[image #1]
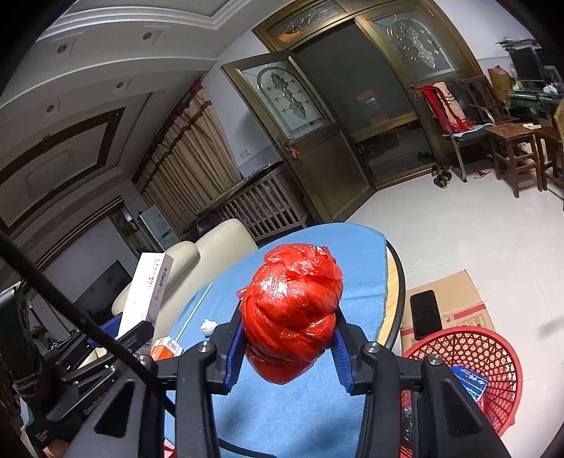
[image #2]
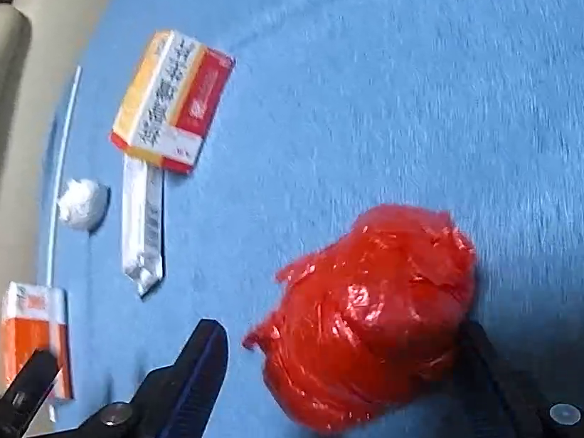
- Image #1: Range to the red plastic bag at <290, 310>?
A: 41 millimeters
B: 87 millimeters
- B
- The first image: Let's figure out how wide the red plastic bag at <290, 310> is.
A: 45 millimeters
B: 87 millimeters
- A
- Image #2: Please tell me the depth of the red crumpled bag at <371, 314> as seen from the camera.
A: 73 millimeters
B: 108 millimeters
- B
